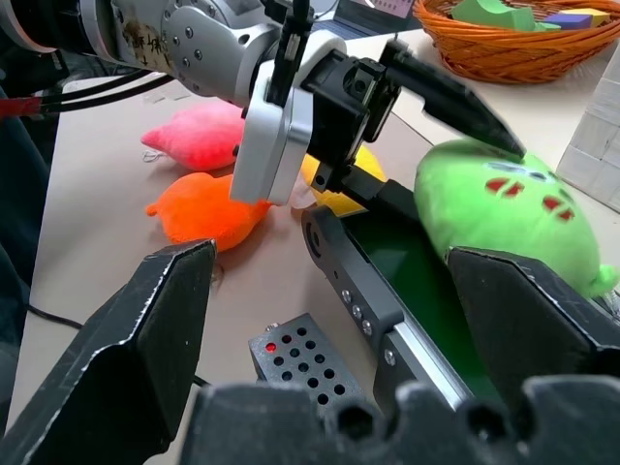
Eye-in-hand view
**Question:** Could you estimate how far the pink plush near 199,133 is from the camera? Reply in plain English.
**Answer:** In this image, the depth of the pink plush near 199,133 is roughly 13.7 inches.

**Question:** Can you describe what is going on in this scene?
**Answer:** A robot arm with a black gripper reaches over a table and is at a green plush toy, while another gripper's dark jaws show in the foreground. Pink, orange and yellow soft toys lie nearby, along with a small grey metal box with holes. A woven basket holding colourful pieces sits at the back.

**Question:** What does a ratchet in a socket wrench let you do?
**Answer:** It lets you keep turning a fastener in one direction by swinging the handle back and forth without lifting the tool off.

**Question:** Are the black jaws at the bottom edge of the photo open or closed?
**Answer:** They are open.

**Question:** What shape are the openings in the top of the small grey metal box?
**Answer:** The openings are round.

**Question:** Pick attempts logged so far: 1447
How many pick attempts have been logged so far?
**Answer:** 1447 pick attempts

